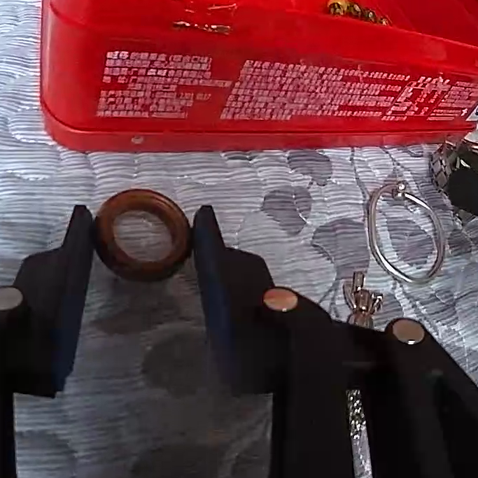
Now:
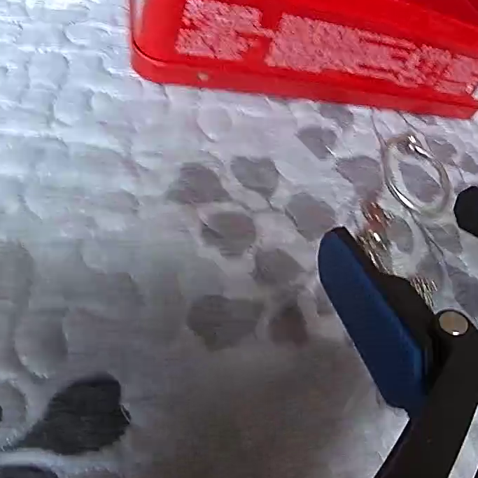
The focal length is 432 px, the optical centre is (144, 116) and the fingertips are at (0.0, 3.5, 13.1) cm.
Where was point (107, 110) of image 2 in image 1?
[13, 199]
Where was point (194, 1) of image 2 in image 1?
[117, 54]
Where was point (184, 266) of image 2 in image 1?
[125, 414]
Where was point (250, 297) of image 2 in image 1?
[209, 441]
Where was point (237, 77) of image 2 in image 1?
[183, 136]
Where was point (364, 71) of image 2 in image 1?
[345, 111]
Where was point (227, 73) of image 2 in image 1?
[169, 133]
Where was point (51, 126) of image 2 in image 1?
out of view
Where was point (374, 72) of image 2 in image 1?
[358, 111]
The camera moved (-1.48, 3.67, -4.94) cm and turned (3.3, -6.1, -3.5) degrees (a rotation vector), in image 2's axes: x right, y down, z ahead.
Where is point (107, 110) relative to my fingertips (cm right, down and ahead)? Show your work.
In image 1: (13, 199)
Lens distortion: small
Without the rotation = (13, 199) rotated by (-3.3, 6.1, 3.5) degrees = (55, 216)
Disparity in y = 216 − 110 = 106 px
Pixels from centre = 216 − 116 = 100 px
Depth = (focal length × move down − pixels from centre × move ahead) / disparity = (432 × 3.67 − 100 × (-4.94)) / 106 = (1585.44 − (-494)) / 106 = 2079.44 / 106 = 19.6 cm
Right of the camera = (x − centre x) × depth / focal length = (107 − 144) × 19.6 / 432 = -1.7 cm
Down from the camera = (y − centre y) × depth / focal length = (110 − 116) × 19.6 / 432 = -0.3 cm
Offset = (right, down, depth) − fingertips = (-1.7, -0.3, 19.6) − (0.0, 3.5, 13.1) = (-1.7, -3.8, 6.5) cm
Would closing now pinch that exact spot? no
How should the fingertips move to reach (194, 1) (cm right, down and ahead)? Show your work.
In image 1: (117, 54)
Lens distortion: small
Without the rotation = (117, 54) rotated by (-3.3, 6.1, 3.5) degrees = (166, 79)
Disparity in y = 79 − 1 = 78 px
Pixels from centre = 79 − 116 = -37 px
Depth = (focal length × move down − pixels from centre × move ahead) / disparity = (432 × 3.67 − (-37) × (-4.94)) / 78 = (1585.44 − 182.78) / 78 = 1402.66 / 78 = 18.0 cm
Right of the camera ≈ 2.2 cm
Down from the camera ≈ -5.0 cm
Offset = (right, down, depth) − fingertips = (2.2, -5.0, 18.0) − (0.0, 3.5, 13.1) = (2.2, -8.5, 4.9) cm
Would closing now pinch that exact spot? no
